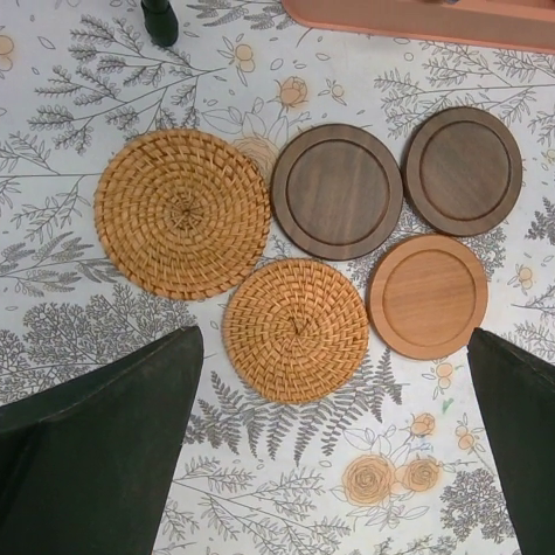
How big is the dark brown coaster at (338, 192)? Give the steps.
Real span ≈ 8.8 cm
Opposite edges: (337, 125), (337, 259)
Span in the image = 259 − 125 = 134 px
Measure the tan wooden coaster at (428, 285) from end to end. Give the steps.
Real span ≈ 8.8 cm
Opposite edges: (427, 235), (427, 359)
Span in the image = 359 − 235 = 124 px
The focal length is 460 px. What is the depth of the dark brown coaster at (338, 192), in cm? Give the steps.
Depth = focal length × real span ÷ span in the image = 460 × 8.8 ÷ 134 = 30.2 cm
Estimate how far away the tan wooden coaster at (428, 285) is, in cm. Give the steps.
Depth = focal length × real span ÷ span in the image = 460 × 8.8 ÷ 124 = 32.6 cm
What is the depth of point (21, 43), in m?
0.27
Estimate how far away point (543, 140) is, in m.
0.34
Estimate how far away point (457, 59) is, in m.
0.32
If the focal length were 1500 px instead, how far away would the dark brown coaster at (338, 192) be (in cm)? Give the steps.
Depth = focal length × real span ÷ span in the image = 1500 × 8.8 ÷ 134 = 98.5 cm
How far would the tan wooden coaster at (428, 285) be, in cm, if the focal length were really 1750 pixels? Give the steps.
Depth = focal length × real span ÷ span in the image = 1750 × 8.8 ÷ 124 = 124.2 cm
